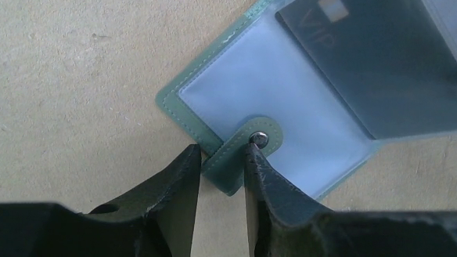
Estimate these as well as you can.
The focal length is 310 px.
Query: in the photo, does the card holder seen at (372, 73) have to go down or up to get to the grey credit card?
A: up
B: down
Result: A: up
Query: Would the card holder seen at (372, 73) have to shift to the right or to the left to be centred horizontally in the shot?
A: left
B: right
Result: A: left
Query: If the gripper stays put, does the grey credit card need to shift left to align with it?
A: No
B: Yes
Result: B: Yes
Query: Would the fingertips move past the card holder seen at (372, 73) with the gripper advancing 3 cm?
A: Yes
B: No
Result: A: Yes
